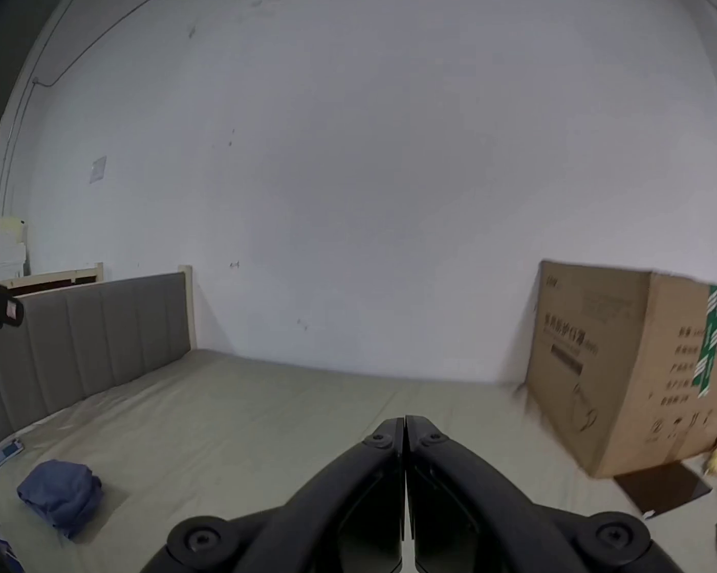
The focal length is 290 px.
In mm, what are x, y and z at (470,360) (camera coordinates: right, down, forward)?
(430, 289, 1046)

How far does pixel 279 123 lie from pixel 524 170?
1026mm

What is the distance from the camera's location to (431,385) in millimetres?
1023

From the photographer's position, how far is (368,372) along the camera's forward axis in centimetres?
113.9

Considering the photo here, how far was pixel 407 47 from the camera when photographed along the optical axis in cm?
95.9

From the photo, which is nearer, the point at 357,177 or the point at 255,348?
the point at 357,177

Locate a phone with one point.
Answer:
(5,452)

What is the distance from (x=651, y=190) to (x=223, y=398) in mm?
1848

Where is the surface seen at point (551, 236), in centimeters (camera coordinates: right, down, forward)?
(71.9, -19.8, 92.1)

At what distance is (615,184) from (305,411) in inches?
56.41

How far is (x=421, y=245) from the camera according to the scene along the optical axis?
1045 mm

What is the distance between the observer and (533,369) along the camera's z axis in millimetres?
934

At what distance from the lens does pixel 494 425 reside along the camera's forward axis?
2.370ft

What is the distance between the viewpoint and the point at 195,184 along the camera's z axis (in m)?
1.244

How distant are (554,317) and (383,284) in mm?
629

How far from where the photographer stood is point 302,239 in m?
1.148

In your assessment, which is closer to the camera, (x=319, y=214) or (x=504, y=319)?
(x=504, y=319)
